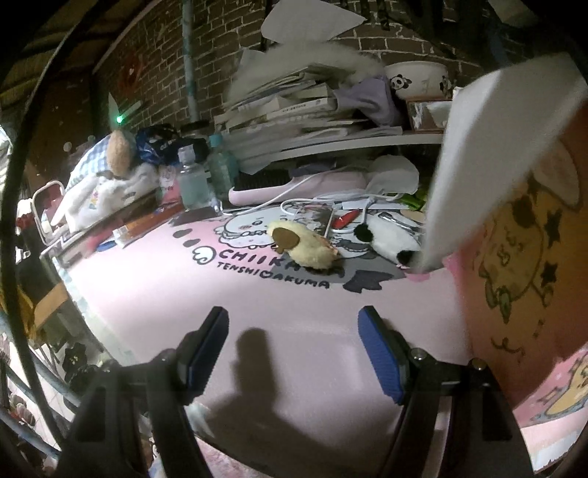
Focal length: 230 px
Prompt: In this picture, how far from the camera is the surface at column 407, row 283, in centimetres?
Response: 14.9 centimetres.

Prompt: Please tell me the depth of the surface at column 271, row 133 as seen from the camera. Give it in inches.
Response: 13.3 inches.

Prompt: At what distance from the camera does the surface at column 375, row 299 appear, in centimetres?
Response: 14.1 centimetres.

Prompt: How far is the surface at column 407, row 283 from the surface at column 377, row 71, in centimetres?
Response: 43.2 centimetres.

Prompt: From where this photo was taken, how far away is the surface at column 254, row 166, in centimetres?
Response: 32.0 centimetres.

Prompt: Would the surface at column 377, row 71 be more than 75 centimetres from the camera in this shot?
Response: No.

